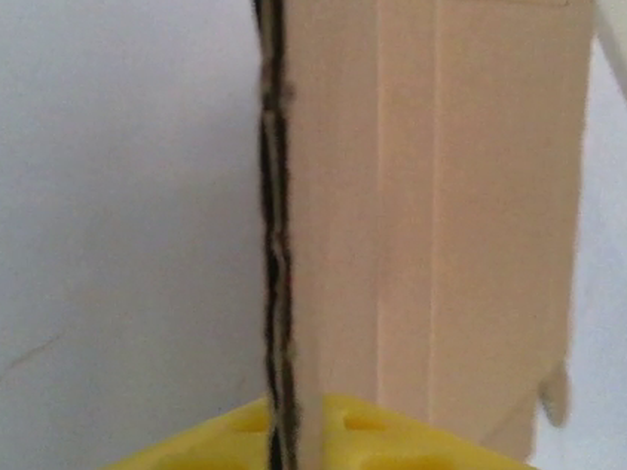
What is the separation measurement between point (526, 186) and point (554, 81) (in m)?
0.064

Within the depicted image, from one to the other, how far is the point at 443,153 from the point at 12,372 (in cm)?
23.2

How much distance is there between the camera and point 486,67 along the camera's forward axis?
0.292 metres

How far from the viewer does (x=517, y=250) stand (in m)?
0.359

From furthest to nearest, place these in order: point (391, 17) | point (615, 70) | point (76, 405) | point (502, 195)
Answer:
point (615, 70) → point (502, 195) → point (76, 405) → point (391, 17)

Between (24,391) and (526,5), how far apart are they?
0.318m

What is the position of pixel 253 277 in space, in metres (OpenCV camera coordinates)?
(-0.037, 0.025, 0.358)

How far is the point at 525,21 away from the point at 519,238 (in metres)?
0.127

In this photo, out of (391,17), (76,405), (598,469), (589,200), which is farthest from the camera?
(589,200)

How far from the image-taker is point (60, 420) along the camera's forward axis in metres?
0.284

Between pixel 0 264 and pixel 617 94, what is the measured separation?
64.1 cm

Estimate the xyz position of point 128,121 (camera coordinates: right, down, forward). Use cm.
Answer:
(-11.0, -6.8, 34.2)

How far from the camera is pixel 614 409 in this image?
502 millimetres

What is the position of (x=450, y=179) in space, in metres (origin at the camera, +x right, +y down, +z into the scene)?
(0.068, -0.028, 0.292)

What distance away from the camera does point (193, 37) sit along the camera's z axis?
0.381 metres

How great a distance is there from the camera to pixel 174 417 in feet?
1.026

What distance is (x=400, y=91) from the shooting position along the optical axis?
250mm

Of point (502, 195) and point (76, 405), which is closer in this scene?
point (76, 405)

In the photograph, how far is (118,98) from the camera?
1.123 feet

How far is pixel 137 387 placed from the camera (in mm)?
307

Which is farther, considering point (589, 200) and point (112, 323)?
point (589, 200)

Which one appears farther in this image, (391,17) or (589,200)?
(589,200)

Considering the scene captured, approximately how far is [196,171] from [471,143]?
0.164 meters
